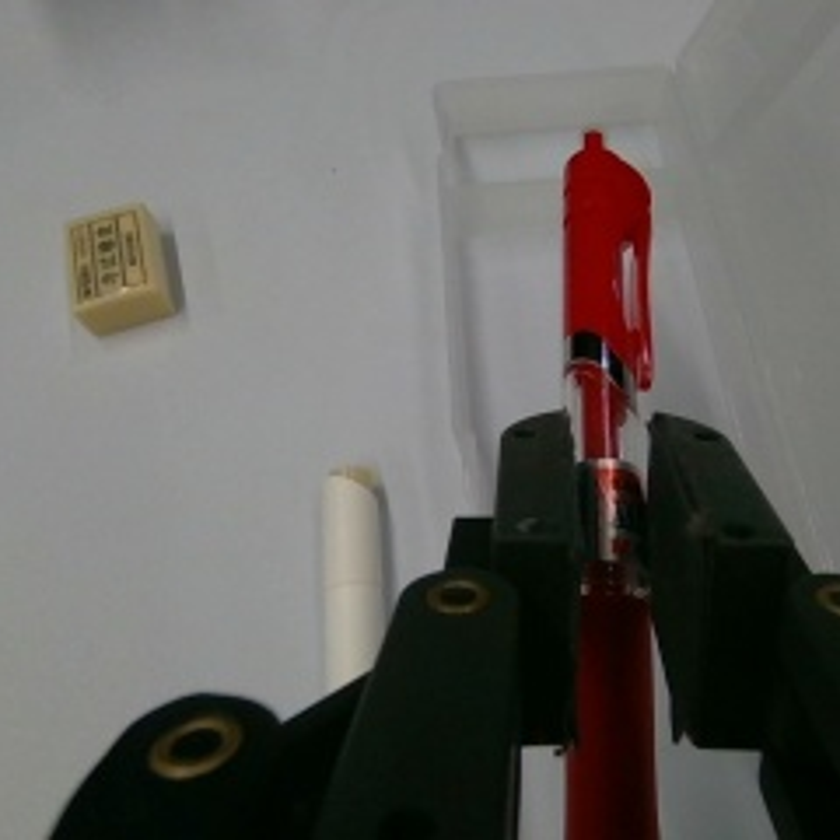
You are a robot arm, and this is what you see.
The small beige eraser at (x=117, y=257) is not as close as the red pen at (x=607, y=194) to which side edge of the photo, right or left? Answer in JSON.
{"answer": "right"}

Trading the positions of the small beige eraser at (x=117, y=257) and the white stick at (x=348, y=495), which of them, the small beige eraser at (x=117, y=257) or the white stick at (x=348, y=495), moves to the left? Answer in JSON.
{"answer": "the white stick"}

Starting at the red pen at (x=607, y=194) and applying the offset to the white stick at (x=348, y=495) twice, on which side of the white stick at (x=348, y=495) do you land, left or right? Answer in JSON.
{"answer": "left"}

